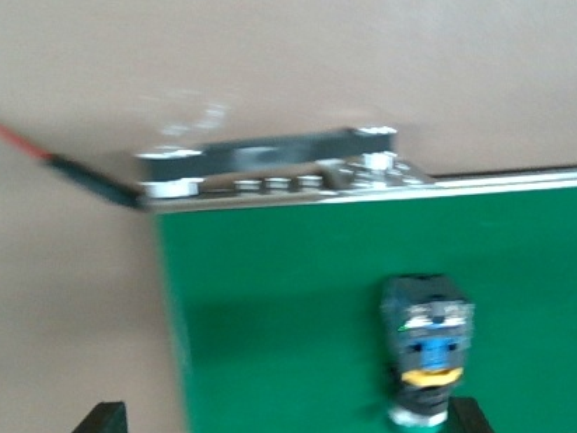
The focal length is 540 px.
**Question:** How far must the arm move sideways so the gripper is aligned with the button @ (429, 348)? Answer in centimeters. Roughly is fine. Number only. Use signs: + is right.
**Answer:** +6

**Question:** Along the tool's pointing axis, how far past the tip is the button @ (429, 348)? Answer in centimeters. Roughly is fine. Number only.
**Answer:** 9

